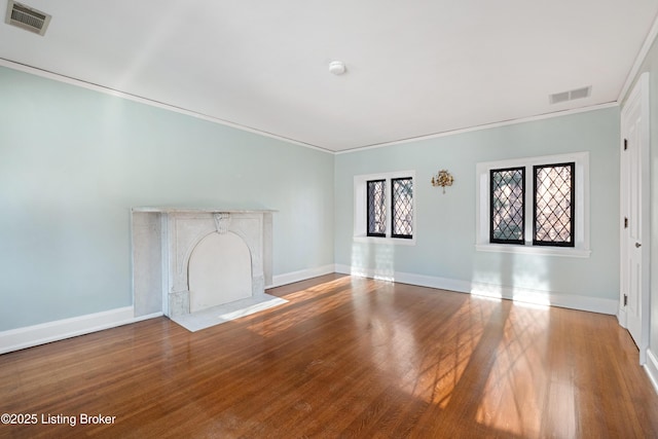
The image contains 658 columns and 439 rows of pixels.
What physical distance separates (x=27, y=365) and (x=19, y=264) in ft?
3.10

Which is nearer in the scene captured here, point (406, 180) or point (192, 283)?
point (192, 283)

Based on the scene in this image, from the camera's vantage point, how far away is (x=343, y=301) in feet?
14.5

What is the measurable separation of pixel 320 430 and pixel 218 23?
2875 mm

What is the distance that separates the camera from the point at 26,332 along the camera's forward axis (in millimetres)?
2902

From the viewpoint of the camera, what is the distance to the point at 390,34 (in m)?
2.37

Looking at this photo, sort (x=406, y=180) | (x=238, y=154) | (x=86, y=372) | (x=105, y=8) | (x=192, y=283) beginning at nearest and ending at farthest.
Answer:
(x=105, y=8), (x=86, y=372), (x=192, y=283), (x=238, y=154), (x=406, y=180)

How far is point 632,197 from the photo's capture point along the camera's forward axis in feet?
10.2

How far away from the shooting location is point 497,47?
2.54 metres

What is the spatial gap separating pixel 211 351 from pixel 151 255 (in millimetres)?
1610

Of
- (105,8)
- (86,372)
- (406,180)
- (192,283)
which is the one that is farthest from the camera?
(406,180)

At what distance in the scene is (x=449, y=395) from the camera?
84.4 inches

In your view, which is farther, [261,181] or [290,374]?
[261,181]

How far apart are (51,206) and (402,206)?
507cm

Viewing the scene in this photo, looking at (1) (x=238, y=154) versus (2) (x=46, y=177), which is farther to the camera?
(1) (x=238, y=154)

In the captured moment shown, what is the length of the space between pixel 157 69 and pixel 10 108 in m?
1.39

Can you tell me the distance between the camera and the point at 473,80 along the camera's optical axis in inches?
124

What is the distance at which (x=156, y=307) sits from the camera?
3795 mm

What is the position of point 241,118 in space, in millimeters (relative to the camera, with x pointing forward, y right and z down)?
(4465, -1311, -1503)

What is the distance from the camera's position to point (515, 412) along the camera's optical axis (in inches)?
76.8

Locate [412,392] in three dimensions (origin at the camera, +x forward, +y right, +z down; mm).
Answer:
(2180, 610, 1257)

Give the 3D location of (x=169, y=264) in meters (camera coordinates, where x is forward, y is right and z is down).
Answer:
(3.72, -1.99, 0.56)

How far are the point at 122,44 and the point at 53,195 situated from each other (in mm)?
1719
